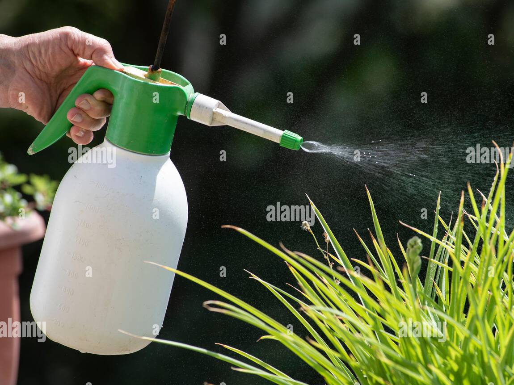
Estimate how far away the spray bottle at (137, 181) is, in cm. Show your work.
Edges: (174, 1), (83, 352)
Physical span ≈ 29.4 cm
Span in pixels = √((174 − 83)² + (352 − 1)²) = 363 px
Focal length ≈ 1750 px
Depth = focal length × physical span / span in pixels = 1750 × 29.4 / 363 = 141.7 cm
